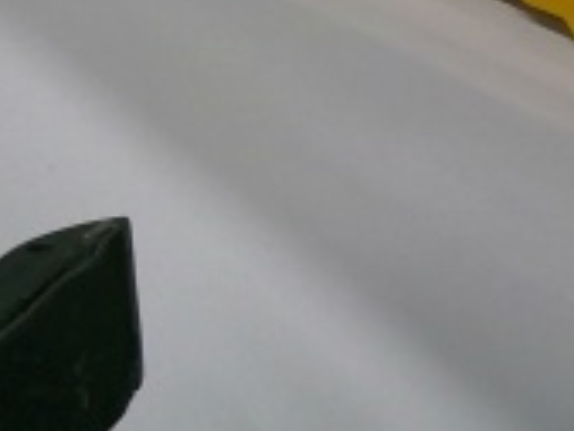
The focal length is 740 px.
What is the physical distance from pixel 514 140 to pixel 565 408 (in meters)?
0.09

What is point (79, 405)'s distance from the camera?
0.270 ft

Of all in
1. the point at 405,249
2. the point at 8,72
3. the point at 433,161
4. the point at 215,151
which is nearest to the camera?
the point at 405,249

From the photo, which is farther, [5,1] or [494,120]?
[5,1]

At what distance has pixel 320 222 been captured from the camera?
0.657ft

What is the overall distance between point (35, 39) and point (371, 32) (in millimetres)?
128

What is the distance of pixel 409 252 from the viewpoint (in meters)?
0.19

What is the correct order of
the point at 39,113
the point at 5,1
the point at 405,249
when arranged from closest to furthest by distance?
1. the point at 405,249
2. the point at 39,113
3. the point at 5,1

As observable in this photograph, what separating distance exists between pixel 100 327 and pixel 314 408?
0.09 m

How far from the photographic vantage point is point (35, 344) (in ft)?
0.24

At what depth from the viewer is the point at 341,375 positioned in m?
0.17

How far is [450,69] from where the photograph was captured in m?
0.24

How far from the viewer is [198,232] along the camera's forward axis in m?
0.21

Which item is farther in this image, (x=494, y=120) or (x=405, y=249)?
(x=494, y=120)

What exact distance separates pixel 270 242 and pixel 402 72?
0.08 meters

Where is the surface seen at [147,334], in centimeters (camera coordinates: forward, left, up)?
(18.7, 3.2, -2.8)

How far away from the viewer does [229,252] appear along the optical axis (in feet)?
0.65

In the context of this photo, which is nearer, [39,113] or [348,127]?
[348,127]

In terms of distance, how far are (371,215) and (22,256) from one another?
4.91 inches

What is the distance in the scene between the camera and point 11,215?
0.23 m

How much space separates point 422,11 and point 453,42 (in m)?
0.02

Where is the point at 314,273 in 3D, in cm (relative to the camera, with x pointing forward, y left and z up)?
(18.8, -0.7, -1.4)

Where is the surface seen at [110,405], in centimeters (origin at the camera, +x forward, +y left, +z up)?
(8.8, 1.9, -2.1)
